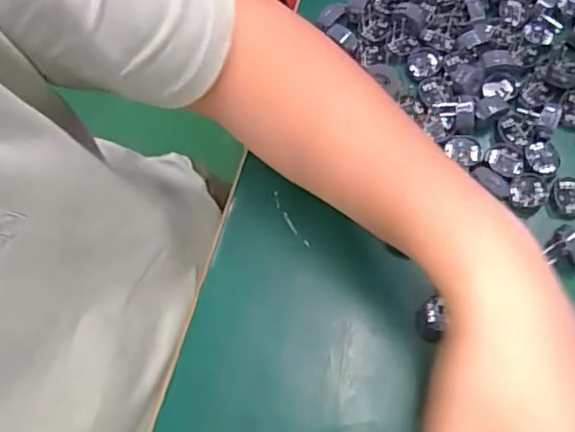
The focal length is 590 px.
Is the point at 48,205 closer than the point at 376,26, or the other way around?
the point at 48,205

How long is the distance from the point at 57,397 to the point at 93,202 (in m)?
0.12

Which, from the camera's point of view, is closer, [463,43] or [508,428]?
[508,428]

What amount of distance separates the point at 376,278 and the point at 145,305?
6.34 inches

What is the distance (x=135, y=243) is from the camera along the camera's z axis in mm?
399

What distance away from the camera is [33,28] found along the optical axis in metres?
0.27

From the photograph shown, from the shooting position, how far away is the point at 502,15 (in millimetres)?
462

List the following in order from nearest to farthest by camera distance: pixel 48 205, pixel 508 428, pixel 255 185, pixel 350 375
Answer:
pixel 508 428
pixel 48 205
pixel 350 375
pixel 255 185

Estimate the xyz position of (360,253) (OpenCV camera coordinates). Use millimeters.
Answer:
(53, 25, 418)

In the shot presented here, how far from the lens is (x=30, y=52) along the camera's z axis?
0.28m

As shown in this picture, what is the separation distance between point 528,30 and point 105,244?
1.176ft

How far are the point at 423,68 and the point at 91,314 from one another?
0.959 ft

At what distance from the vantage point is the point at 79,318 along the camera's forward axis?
379 mm

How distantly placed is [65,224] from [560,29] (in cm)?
40.1

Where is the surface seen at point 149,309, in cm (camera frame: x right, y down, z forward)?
(-9.4, 6.3, 44.2)

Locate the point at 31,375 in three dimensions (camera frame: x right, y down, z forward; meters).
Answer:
(-0.137, 0.084, 0.358)

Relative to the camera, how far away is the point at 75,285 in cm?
36.2

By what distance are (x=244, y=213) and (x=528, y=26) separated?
276 mm

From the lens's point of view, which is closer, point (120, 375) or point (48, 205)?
point (48, 205)

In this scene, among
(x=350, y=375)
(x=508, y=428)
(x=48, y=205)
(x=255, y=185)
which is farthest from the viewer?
(x=255, y=185)

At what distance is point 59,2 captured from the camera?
0.26m

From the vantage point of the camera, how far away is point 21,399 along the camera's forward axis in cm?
35.6

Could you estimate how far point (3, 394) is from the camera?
0.34m
